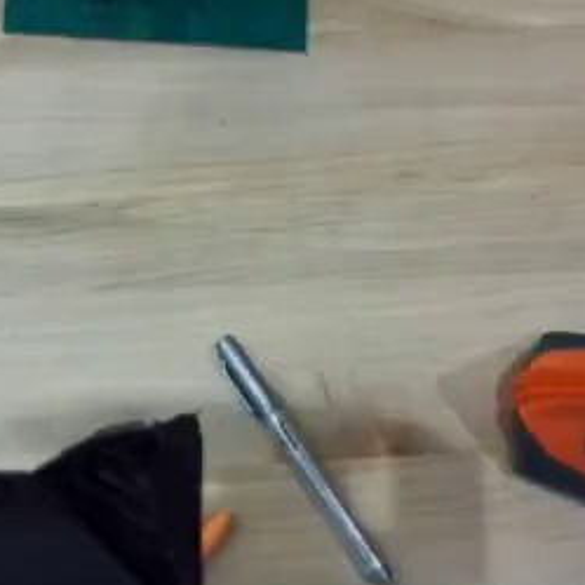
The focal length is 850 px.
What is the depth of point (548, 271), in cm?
44.4
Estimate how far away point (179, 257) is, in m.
0.439
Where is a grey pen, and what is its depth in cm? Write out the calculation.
Position in the image: (261, 402)
Endpoints: (219, 341), (385, 584)
Apparent size = √((385 - 219)² + (584 - 341)²) = 294 px
Real size ≈ 14.2 cm
Distance from the camera = focal length · real size / apparent size = 850 · 14.2 / 294 = 41.1 cm
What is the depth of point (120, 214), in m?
0.441
